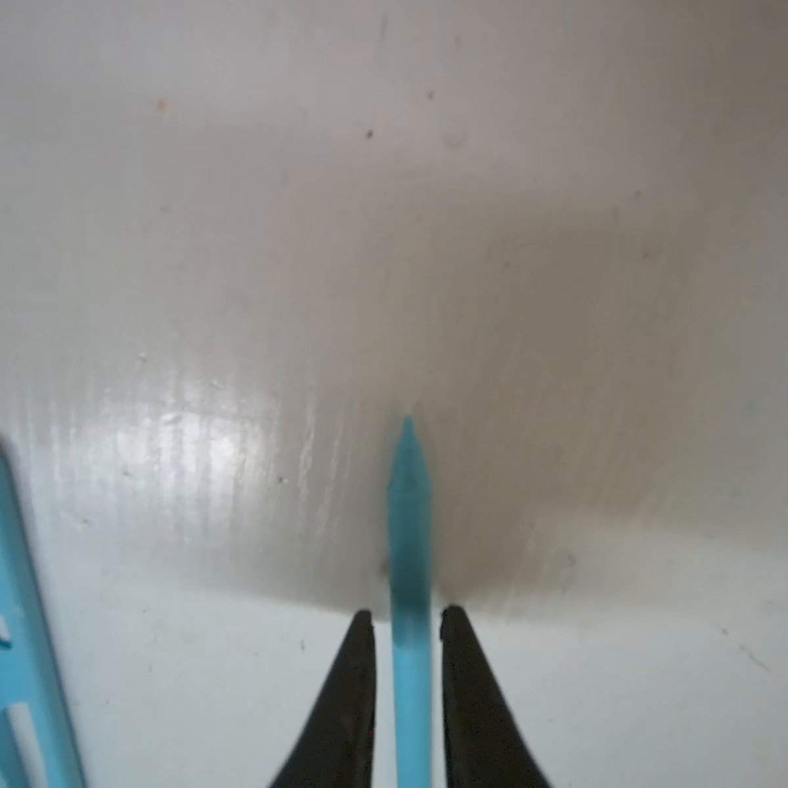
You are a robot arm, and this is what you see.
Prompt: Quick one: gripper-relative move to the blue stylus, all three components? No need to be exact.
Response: 2 mm right / 29 mm up / 15 mm forward

